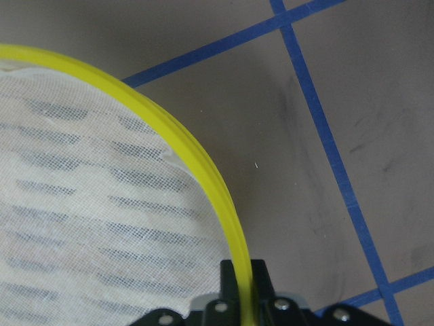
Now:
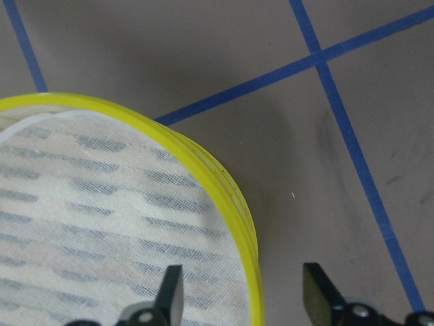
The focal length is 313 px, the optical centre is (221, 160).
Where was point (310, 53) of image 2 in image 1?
[274, 15]
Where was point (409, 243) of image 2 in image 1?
[372, 211]
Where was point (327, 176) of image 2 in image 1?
[291, 145]
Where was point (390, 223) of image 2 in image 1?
[354, 191]
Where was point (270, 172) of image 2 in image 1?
[233, 141]
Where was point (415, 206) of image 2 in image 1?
[378, 174]
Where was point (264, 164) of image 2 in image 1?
[227, 132]
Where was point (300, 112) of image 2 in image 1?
[263, 78]
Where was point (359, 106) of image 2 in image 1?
[324, 72]
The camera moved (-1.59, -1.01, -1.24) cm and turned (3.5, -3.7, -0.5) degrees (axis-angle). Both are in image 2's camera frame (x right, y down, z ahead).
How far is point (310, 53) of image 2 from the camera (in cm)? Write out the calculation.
In image 1: (274, 15)
Lens distortion: small
Corrected for the turn = (274, 15) rotated by (-3.5, 3.7, 0.5) degrees = (295, 36)
Disparity in y = 36 - 53 = -17 px
Pixels from centre = 36 - 160 = -124 px
Depth = (focal length * move down - pixels from centre * move ahead) / disparity = (313 * (-1.01) - (-124) * (-1.24)) / (-17) = (-316.13 - 153.76) / (-17) = -469.89 / (-17) = 27.6 cm
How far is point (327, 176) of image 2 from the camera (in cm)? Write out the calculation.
In image 1: (291, 145)
Lens distortion: small
Corrected for the turn = (291, 145) rotated by (-3.5, 3.7, 0.5) degrees = (313, 165)
Disparity in x = 313 - 327 = -14 px
Pixels from centre = 313 - 221 = 92 px
Depth = (focal length * move right - pixels from centre * move ahead) / disparity = (313 * (-1.59) - 92 * (-1.24)) / (-14) = (-497.67 - (-114.08)) / (-14) = -383.59 / (-14) = 27.4 cm
